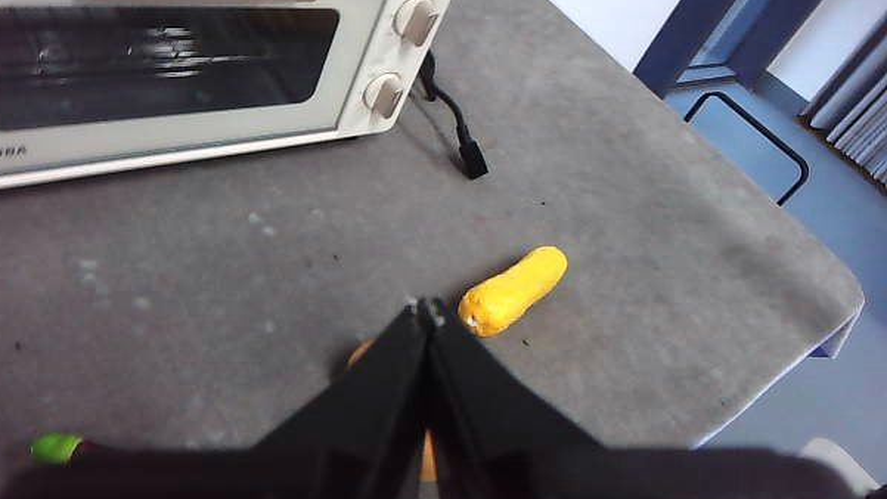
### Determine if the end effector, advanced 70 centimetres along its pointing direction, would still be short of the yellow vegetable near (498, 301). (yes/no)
No.

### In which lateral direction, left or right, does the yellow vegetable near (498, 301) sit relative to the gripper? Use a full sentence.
To line up with the yellow vegetable near (498, 301), the gripper must shift right.

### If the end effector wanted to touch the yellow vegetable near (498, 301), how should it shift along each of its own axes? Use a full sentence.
In gripper coordinates, the offset from the fingertips to the yellow vegetable near (498, 301) is 5.3 centimetres to the right, 18.5 centimetres down and 33.2 centimetres forward.

